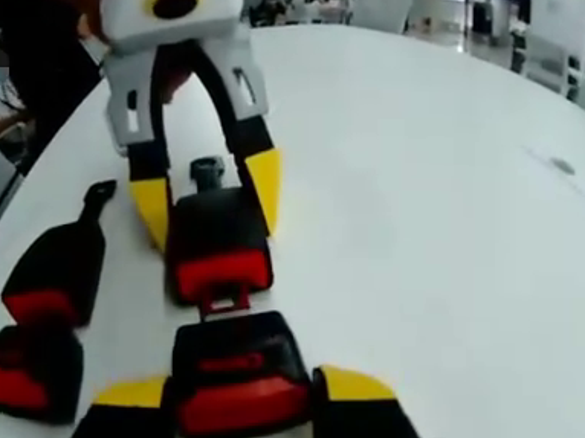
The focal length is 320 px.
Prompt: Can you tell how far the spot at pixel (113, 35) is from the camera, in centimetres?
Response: It's 12.0 centimetres away.

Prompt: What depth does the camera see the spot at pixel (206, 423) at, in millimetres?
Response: Depth: 88 millimetres.

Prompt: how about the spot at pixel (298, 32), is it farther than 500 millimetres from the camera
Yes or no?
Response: yes

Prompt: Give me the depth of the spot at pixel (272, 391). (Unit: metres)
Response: About 0.095 metres from the camera.

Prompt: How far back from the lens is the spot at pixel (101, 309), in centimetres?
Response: About 15.0 centimetres.

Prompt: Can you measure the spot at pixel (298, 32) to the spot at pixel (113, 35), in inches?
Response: Best guess: 47.0 inches.

